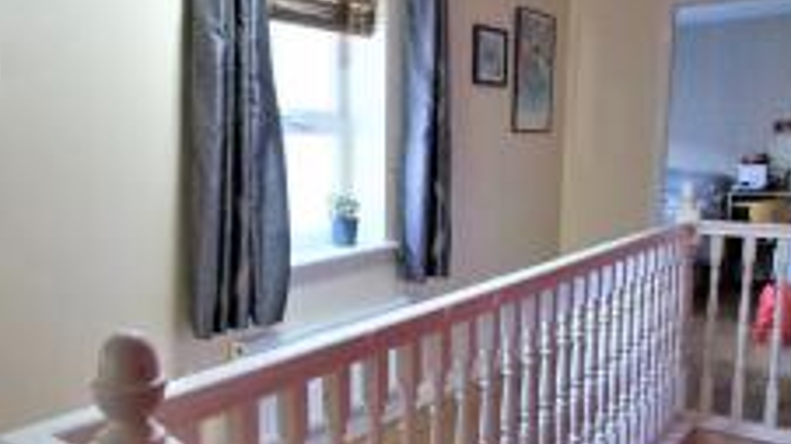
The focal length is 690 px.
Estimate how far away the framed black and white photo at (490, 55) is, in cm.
349.1
